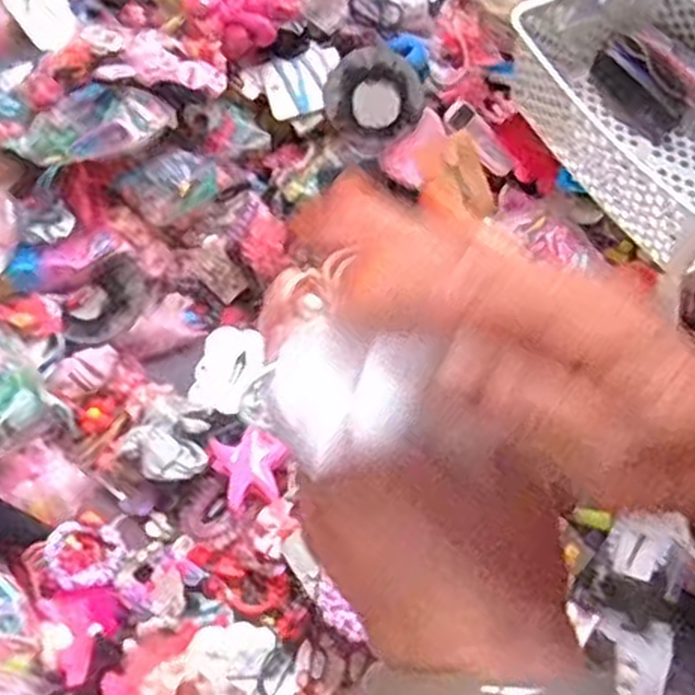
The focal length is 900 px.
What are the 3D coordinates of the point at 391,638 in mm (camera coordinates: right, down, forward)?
(14, 83, 267)

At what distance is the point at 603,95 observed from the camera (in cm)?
87.8

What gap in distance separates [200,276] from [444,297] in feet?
2.217

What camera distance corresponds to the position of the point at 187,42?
82.7cm

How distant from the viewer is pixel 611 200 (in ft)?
2.548

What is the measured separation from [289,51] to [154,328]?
29.9cm

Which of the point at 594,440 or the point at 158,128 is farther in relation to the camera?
the point at 158,128

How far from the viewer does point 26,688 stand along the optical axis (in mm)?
727

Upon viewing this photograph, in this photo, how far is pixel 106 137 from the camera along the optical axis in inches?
31.57

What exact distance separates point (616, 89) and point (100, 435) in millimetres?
600

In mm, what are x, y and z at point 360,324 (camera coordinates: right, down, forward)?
(4, -7, 236)

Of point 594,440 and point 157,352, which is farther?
point 157,352

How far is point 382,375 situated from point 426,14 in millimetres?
740

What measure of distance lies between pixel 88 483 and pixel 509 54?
0.583 metres

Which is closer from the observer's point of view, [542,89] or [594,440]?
[594,440]

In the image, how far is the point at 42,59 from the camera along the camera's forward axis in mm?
782

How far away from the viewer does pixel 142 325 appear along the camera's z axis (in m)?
0.859

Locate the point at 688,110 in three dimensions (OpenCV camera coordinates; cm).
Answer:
(33.0, -23.0, 82.8)

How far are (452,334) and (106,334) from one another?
67.4 cm

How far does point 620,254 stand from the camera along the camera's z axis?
816 millimetres

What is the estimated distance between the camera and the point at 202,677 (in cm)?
69.3
